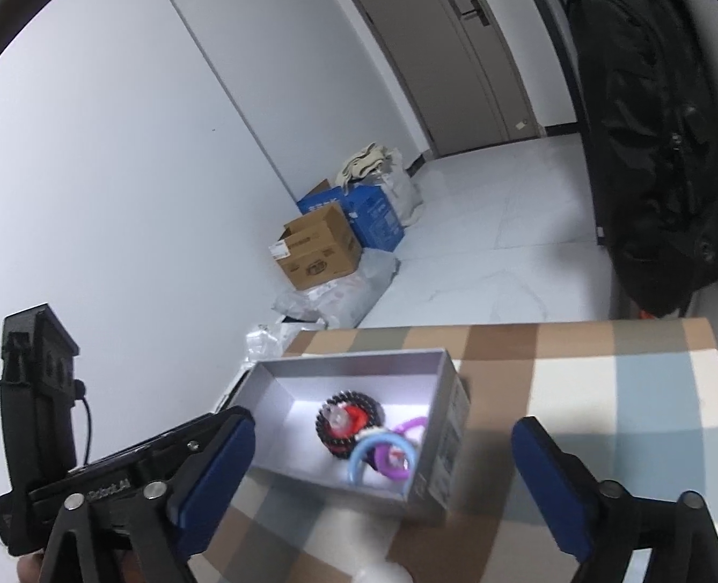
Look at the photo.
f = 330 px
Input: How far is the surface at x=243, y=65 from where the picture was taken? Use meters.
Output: Roughly 1.156 m from the viewpoint.
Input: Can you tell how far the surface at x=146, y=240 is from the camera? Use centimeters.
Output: Estimated at 87.9 cm.
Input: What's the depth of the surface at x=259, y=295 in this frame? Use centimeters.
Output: The surface at x=259, y=295 sits about 120.2 cm away.
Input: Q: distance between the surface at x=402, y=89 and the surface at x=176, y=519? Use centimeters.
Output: Roughly 257.0 cm in a straight line.
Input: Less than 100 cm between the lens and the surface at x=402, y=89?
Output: no
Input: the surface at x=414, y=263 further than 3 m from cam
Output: no
